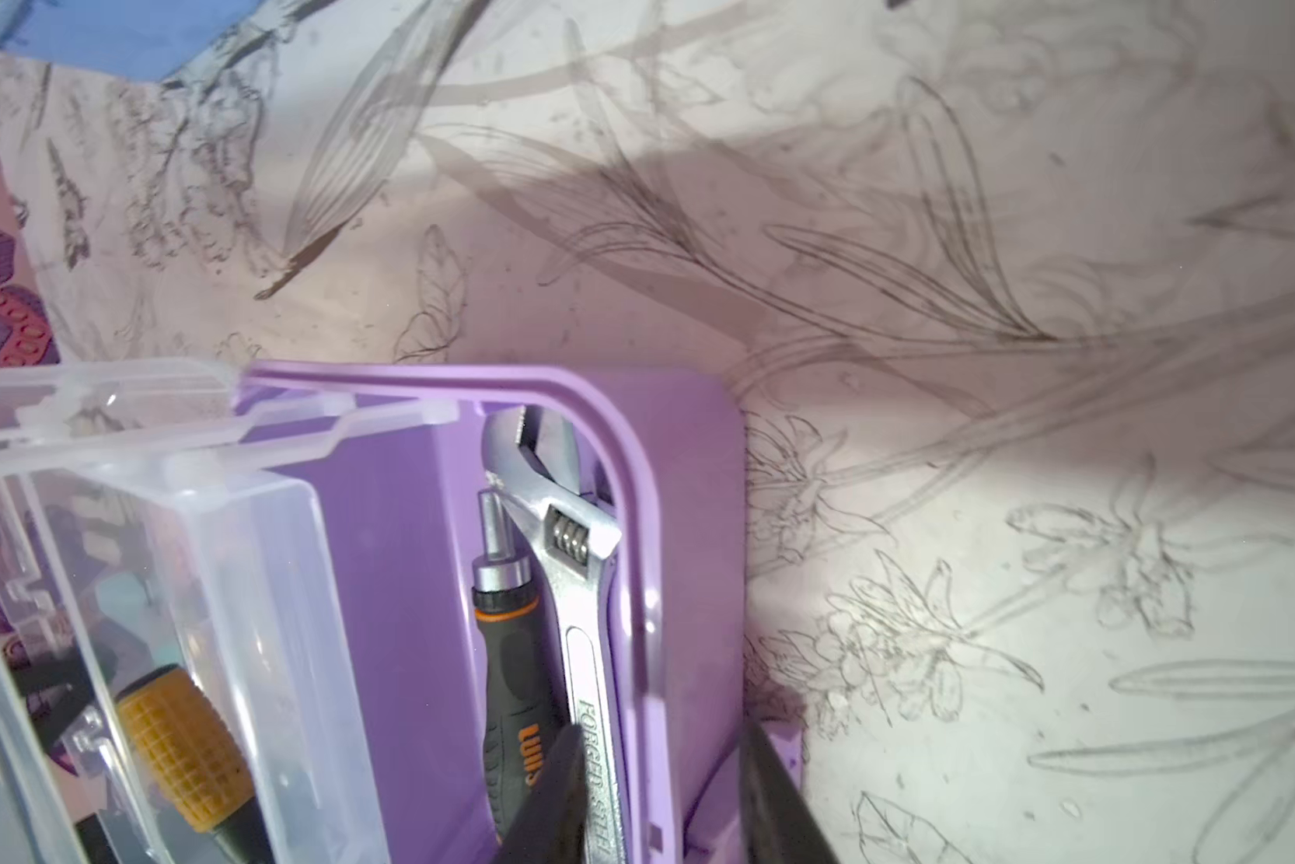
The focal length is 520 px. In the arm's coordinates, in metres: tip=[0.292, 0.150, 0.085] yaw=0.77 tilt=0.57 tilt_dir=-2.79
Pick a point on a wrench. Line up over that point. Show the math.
Wrench: pixel (589, 582)
Going straight down, the gripper lands at: (793, 578)
Offset right in the picture ≈ -0.043 m
Offset up in the picture ≈ 0.008 m
Picture right, in the arm's axes = (cos(yaw), sin(yaw)) = (cos(0.77), sin(0.77)) = (0.718, 0.696)
Picture up, in the arm's axes = (-sin(yaw), cos(yaw)) = (-0.696, 0.718)
Move = offset right × picture right + offset up × picture up = -0.043 × (0.718, 0.696) + 0.008 × (-0.696, 0.718) = (-0.036, -0.024) m
Goal = tip + move = (0.292, 0.150) + (-0.036, -0.024) = (0.256, 0.126) m
Length of the move = √((-0.036)² + (-0.024)²) = 0.043 m
Lined up before moving (within 0.02 m)? 0.043 ≥ 0.02, so no
